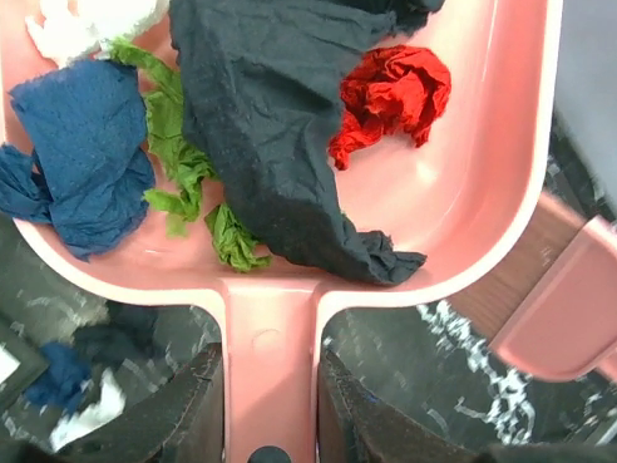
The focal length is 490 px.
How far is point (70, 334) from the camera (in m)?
0.380
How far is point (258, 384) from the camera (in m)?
0.132
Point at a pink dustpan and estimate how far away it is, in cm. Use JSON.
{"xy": [454, 198], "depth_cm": 14.9}
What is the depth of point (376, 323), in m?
0.462
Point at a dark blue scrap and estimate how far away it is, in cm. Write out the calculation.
Pixel: (87, 176)
Edges: (4, 213), (144, 107)
Apparent size = √((144 - 4)² + (213 - 107)²) = 176 px
Physical size ≈ 4.6 cm
Depth = focal length × physical size / apparent size = 490 × 4.6 / 176 = 12.8 cm
